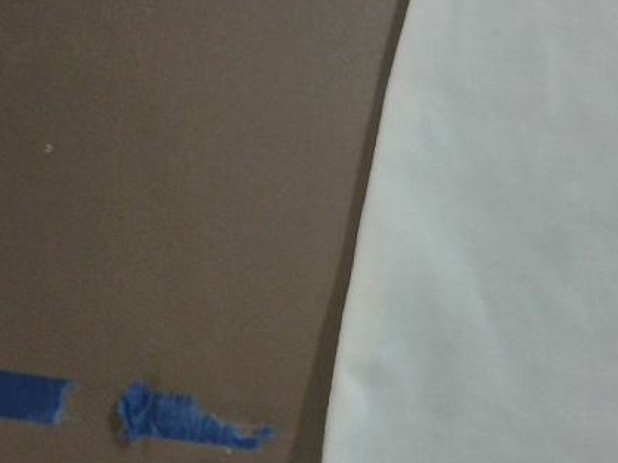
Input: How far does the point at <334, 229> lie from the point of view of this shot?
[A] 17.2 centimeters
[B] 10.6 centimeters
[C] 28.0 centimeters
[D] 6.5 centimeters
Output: A
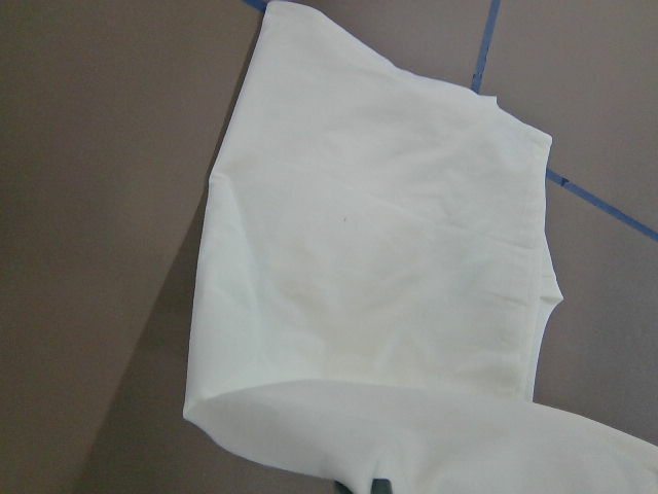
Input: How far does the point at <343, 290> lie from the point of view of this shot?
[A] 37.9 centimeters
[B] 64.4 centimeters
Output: A
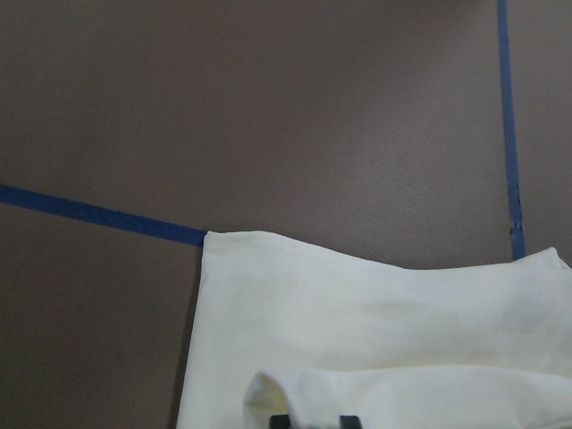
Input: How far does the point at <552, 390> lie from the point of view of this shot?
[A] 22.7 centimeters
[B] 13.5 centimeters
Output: A
